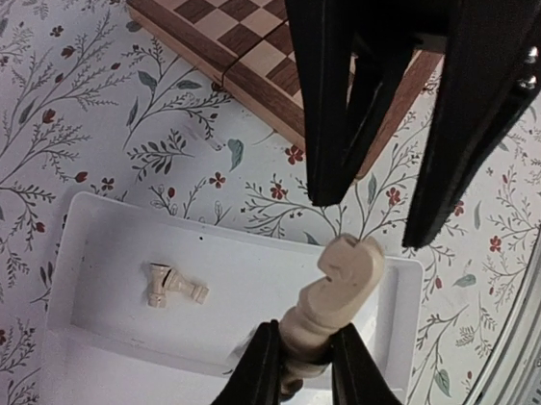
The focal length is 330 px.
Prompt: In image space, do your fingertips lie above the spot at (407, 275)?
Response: no

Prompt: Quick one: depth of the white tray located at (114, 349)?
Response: around 0.174m

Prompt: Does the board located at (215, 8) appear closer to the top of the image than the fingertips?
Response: yes

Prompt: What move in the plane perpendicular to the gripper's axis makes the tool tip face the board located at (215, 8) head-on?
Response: 0.088m left and 0.106m up

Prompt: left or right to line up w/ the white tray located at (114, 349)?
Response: left

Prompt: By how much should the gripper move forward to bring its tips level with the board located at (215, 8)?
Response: around 0.257m

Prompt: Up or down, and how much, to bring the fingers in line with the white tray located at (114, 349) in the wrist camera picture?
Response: 0.099m down

